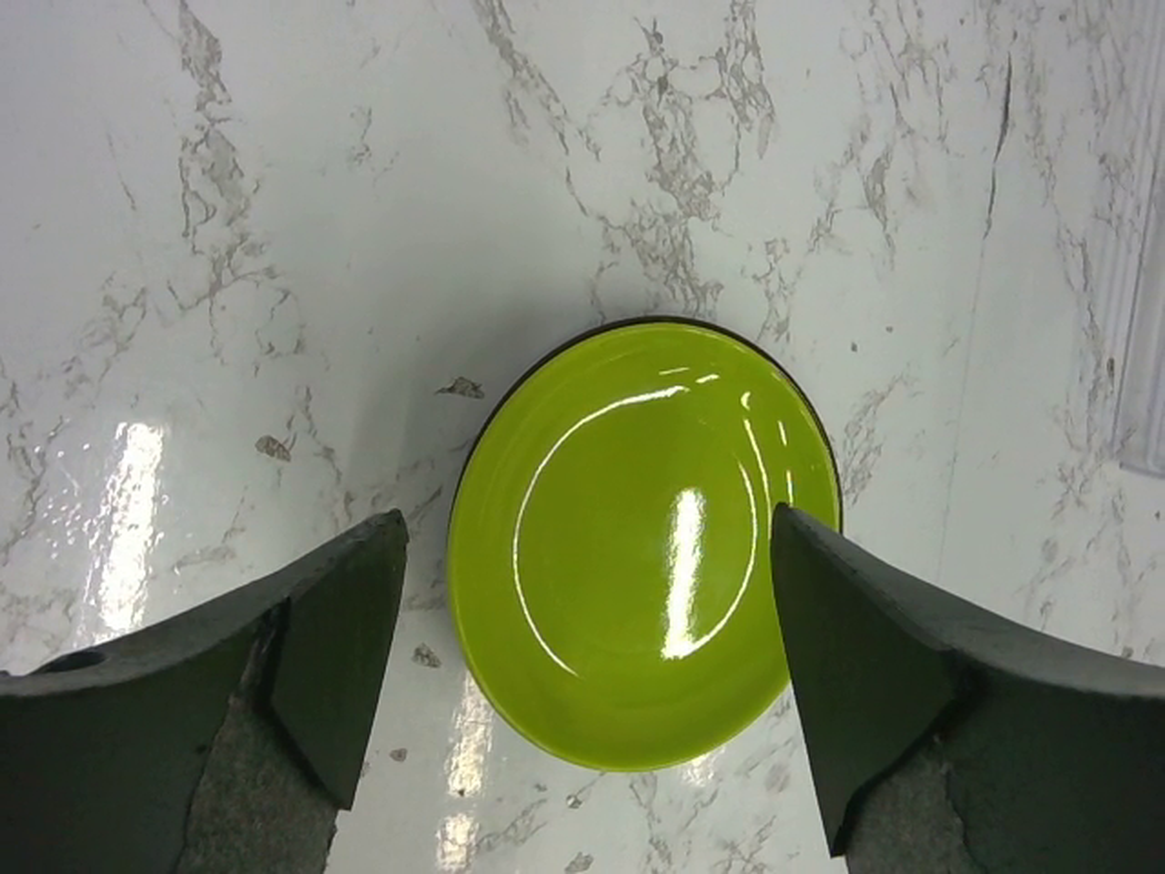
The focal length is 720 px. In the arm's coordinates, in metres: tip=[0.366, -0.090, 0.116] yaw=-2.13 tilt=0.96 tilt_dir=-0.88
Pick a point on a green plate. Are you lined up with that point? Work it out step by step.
Green plate: at (647, 548)
Where the gripper would land, going straight down: (484, 503)
Error right in the image ≈ 0.065 m
Error up in the image ≈ -0.021 m
Image right, in the arm's axes = (cos(yaw), sin(yaw)) = (cos(-2.13), sin(-2.13)) = (-0.531, -0.848)
Image up, in the arm's axes = (-sin(yaw), cos(yaw)) = (0.848, -0.531)
Move = error right × image right + error up × image up = 0.065 × (-0.531, -0.848) + (-0.021) × (0.848, -0.531) = (-0.052, -0.044) m
New position = tip + move = (0.366, -0.090) + (-0.052, -0.044) = (0.314, -0.134) m
Distance to move = √((-0.052)² + (-0.044)²) = 0.068 m
Lined up (within 0.02 m)? 0.068 ≥ 0.02, so no
